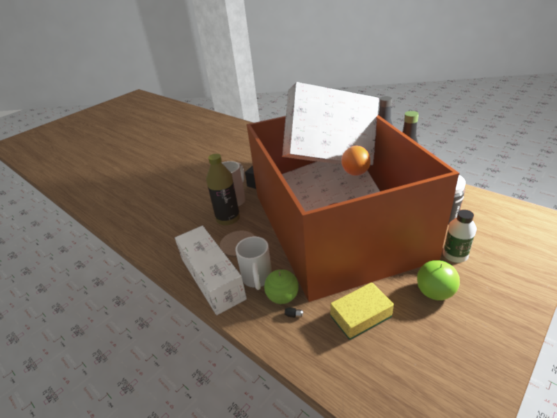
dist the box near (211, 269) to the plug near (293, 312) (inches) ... 7
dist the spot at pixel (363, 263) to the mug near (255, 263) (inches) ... 8
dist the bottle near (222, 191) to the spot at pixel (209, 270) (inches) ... 9
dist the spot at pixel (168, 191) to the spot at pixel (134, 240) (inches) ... 9
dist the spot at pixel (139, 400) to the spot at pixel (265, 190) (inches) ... 41
